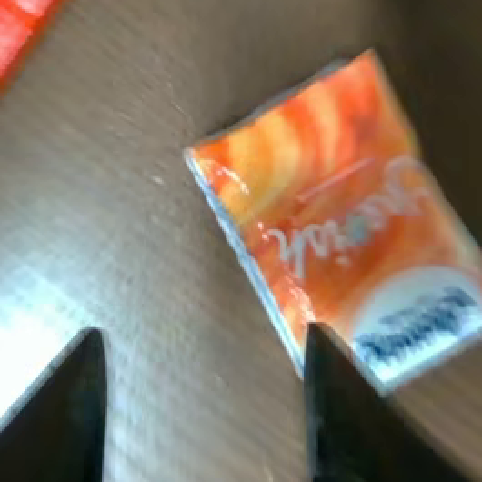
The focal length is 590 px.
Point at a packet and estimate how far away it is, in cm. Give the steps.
Location: (359, 255)
Edges: (275, 102), (423, 365)
Apparent size = sqrt((423 - 275)^2 + (365 - 102)^2) = 302 px
Physical size ≈ 6.7 cm
Depth = focal length * physical size / apparent size = 590 * 6.7 / 302 = 13.1 cm
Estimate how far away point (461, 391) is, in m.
0.165
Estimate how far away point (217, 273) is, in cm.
16.4
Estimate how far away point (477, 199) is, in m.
0.166
